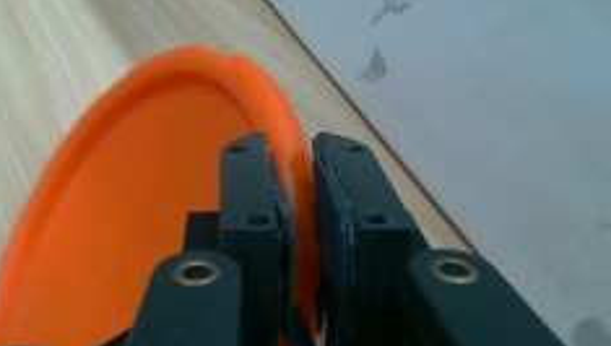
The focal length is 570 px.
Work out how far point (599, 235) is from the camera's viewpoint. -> 0.19 m
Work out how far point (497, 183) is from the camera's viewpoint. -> 0.21 m
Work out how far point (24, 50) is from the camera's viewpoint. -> 0.26 m
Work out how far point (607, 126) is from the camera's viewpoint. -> 0.17 m
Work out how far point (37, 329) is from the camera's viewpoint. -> 0.18 m
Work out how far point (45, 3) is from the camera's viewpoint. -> 0.28 m
